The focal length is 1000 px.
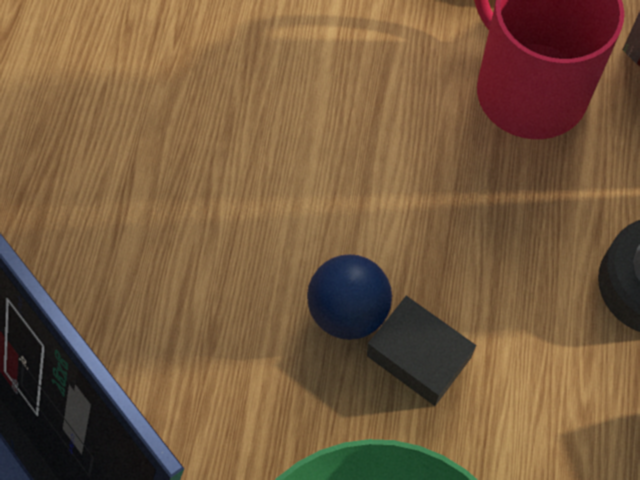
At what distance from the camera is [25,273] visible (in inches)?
19.50

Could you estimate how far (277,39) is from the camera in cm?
78.3

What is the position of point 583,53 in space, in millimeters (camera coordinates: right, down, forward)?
(196, -139, 746)

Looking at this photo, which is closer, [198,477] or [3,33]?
[198,477]

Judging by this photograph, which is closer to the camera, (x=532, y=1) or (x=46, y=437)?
(x=46, y=437)

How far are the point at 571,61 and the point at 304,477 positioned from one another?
0.315 m

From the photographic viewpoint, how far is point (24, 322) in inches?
20.15

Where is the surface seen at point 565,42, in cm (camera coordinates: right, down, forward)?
(18.5, -14.9, 75.6)

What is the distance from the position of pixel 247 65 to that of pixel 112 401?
0.373 m

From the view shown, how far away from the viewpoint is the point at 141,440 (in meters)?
0.461

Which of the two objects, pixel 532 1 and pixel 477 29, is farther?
pixel 477 29

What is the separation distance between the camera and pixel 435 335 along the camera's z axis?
2.144 ft

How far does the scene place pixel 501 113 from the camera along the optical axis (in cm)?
73.0

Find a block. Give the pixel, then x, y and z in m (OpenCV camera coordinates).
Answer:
(420, 350), at (0.065, 0.072, 0.650)

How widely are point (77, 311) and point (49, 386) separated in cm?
17.4

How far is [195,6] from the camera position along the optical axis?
797 millimetres

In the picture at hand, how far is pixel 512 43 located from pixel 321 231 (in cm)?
18.5

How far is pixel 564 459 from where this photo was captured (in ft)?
2.129
